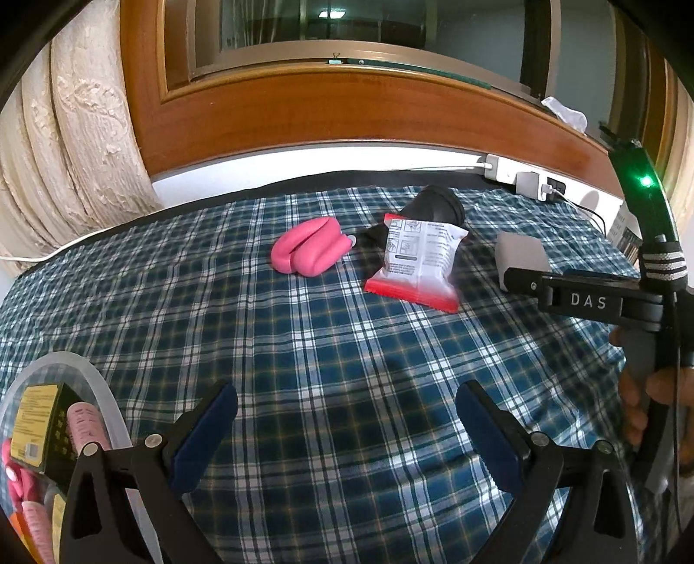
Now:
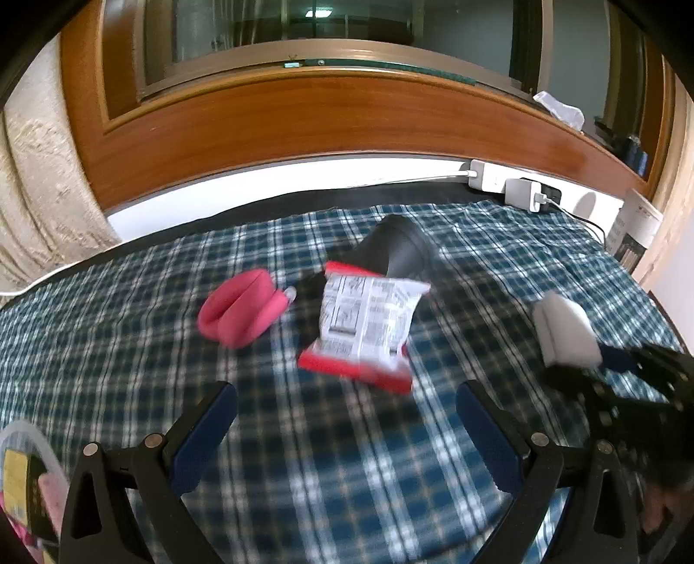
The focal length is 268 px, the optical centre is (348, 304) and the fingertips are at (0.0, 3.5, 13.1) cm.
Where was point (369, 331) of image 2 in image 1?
[427, 257]
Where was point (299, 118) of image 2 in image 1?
[344, 108]
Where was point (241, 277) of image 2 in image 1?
[309, 223]
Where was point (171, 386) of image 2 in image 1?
[243, 309]
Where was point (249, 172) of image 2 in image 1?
[296, 150]
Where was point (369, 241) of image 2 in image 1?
[415, 202]
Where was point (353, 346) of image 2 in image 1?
[415, 268]
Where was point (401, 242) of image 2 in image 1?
[441, 203]
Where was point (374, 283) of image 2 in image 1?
[429, 224]
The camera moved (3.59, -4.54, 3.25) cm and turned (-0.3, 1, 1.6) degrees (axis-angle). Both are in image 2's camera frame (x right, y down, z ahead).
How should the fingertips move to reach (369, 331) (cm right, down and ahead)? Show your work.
Same point in image 1: (427, 257)
Lens distortion: small
With the camera's turn undone = (427, 257) rotated by (0.3, -1, -1.6) degrees = (421, 254)
Parallax in y = 254 − 331 = -77 px
Pixels from centre = 254 − 304 = -50 px
Depth = (focal length × move down − pixels from centre × move ahead) ÷ parallax = (268 × (-4.54) − (-50) × 3.25) ÷ (-77) = (-1216.72 − (-162.5)) ÷ (-77) = -1054.22 ÷ (-77) = 13.7 cm
Right of the camera = (x − centre x) × depth ÷ focal length = (369 − 348) × 13.7 ÷ 268 = 1.1 cm
Down from the camera = (y − centre y) × depth ÷ focal length = (331 − 304) × 13.7 ÷ 268 = 1.4 cm
Offset = (right, down, depth) − fingertips = (1.1, 1.4, 13.7) − (0.0, 3.5, 13.1) = (1.1, -2.1, 0.6) cm
Would the fingertips close on that exact spot? no
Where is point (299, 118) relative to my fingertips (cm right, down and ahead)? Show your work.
Same point in image 1: (344, 108)
Lens distortion: too large to triangulate
Estimated depth ≈ 22.5 cm
Right of the camera ≈ -5.0 cm
Down from the camera ≈ -19.3 cm
Offset = (right, down, depth) − fingertips = (-5.0, -19.3, 22.5) − (0.0, 3.5, 13.1) = (-5.0, -22.8, 9.4) cm
Would the fingertips close on that exact spot? no
